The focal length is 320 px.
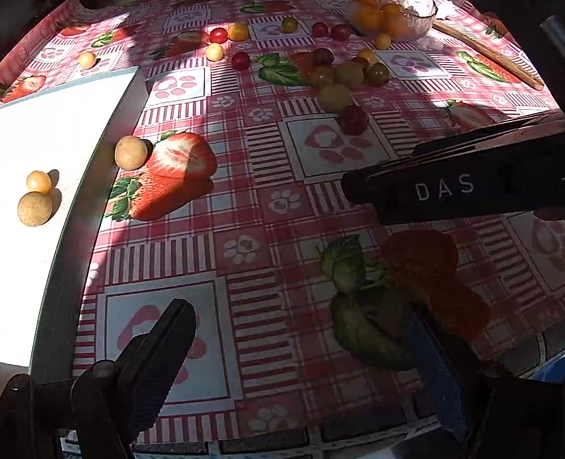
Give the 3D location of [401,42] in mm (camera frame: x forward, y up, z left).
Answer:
(331, 230, -144)

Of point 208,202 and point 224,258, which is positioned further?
point 208,202

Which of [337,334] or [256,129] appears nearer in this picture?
[337,334]

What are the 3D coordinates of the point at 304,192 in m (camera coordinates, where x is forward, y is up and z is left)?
(0.197, 0.023, -0.013)

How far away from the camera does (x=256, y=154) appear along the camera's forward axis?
0.219 metres

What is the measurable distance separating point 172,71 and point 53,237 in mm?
215

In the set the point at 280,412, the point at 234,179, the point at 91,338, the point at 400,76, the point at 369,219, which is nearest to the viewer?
the point at 280,412

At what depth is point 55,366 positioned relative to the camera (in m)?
0.120

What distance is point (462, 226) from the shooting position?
178 millimetres

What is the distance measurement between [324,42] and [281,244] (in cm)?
27.8

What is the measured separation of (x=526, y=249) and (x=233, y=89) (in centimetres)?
26.8

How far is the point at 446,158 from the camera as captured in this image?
8.7cm

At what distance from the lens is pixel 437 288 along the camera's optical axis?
0.156 metres

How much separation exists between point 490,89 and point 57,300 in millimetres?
418

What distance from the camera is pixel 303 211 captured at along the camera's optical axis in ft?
0.619

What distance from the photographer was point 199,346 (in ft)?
0.474

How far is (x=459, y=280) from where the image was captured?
0.517ft

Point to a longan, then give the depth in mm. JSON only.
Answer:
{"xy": [130, 152], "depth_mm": 200}
